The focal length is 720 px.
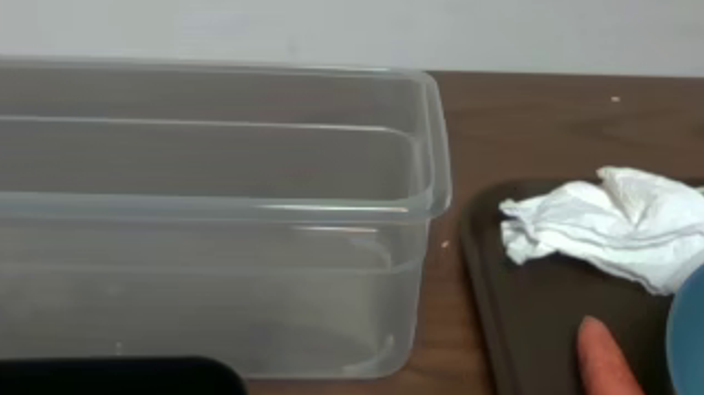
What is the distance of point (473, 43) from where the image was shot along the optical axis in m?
0.597

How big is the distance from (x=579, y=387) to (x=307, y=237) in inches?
5.57

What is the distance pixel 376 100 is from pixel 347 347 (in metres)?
0.129

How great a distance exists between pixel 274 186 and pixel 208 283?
0.118m

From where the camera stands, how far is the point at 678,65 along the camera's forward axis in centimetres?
60.1

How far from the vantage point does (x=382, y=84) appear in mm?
361

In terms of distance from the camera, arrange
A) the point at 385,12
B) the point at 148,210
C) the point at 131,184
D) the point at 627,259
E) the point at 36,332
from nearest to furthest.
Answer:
1. the point at 148,210
2. the point at 36,332
3. the point at 627,259
4. the point at 131,184
5. the point at 385,12

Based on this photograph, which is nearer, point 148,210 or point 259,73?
point 148,210

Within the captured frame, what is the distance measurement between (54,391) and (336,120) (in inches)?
7.12

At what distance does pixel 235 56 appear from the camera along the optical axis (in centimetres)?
61.0

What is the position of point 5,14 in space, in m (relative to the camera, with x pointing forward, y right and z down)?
(0.598, -0.282, -0.150)

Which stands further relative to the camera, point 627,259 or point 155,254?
point 627,259

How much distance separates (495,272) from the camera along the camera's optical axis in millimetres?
377

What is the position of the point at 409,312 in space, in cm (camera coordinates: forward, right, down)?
(30.0, 2.4, 4.8)

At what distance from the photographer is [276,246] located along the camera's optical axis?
0.269m

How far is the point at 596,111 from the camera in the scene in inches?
21.55

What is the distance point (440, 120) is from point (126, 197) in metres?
0.137

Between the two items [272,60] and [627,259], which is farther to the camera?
[272,60]

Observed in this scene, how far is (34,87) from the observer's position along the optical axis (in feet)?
1.236

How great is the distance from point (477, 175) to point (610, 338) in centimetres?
17.4

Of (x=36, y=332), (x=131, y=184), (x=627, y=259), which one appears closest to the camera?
(x=36, y=332)

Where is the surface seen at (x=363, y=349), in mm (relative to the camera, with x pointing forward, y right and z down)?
(305, 5, 64)

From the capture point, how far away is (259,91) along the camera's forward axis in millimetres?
368
